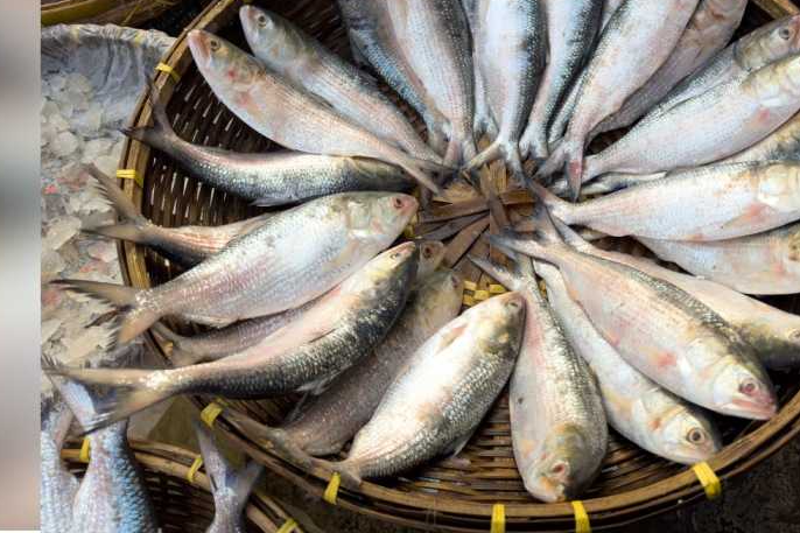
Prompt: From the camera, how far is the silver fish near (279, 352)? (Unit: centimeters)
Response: 89.9

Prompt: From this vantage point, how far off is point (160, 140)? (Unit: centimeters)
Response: 105.1

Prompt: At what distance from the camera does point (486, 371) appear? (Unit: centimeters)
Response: 95.2

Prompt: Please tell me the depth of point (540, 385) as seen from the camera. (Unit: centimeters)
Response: 95.0

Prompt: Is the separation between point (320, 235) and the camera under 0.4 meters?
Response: No.

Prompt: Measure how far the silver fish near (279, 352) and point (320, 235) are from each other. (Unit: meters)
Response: 0.145

